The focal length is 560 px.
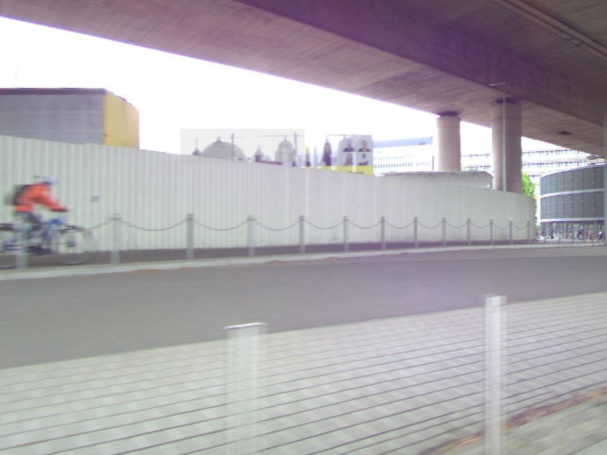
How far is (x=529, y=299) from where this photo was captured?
27.6 feet

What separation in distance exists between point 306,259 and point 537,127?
36899 millimetres

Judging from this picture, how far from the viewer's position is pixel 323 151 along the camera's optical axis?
909 inches

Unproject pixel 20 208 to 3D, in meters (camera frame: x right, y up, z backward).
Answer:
(-5.00, 0.33, -10.63)

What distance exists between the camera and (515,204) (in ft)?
95.4

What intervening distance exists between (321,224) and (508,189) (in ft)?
45.7

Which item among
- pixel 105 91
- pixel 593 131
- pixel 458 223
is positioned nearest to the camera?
pixel 105 91

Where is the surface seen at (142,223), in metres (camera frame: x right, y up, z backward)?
(-4.05, 0.12, -14.83)

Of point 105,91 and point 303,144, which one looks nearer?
point 105,91

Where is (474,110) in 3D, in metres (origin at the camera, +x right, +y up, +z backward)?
(12.31, 8.04, -38.78)

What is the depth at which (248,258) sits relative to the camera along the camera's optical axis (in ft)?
40.1

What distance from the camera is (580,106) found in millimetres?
38059

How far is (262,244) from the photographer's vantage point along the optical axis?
17.4 m

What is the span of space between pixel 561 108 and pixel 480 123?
667 centimetres

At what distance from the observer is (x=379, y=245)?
1781 centimetres

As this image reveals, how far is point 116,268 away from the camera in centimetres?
1040

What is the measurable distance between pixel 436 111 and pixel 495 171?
7020 mm

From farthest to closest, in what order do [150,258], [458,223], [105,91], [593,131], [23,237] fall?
[593,131], [458,223], [105,91], [150,258], [23,237]

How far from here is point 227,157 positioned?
771 inches

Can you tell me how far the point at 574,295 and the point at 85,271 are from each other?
327 inches

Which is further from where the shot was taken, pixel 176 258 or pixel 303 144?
pixel 303 144

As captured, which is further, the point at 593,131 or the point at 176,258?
the point at 593,131

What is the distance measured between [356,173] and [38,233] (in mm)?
11931
